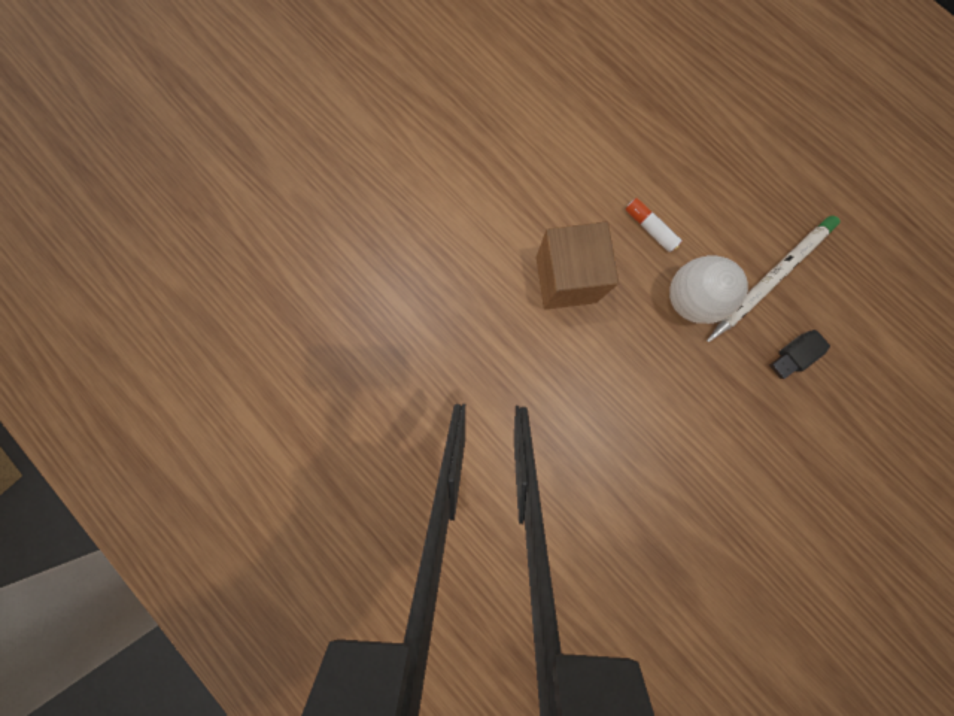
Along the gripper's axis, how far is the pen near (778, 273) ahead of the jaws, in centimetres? approximately 14.4 centimetres
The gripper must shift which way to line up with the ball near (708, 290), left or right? right
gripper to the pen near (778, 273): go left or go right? right
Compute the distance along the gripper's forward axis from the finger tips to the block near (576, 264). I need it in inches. approximately 4.1 inches
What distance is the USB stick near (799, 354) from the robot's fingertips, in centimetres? approximately 23.5 centimetres
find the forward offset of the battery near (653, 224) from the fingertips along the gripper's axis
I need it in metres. approximately 0.157 metres
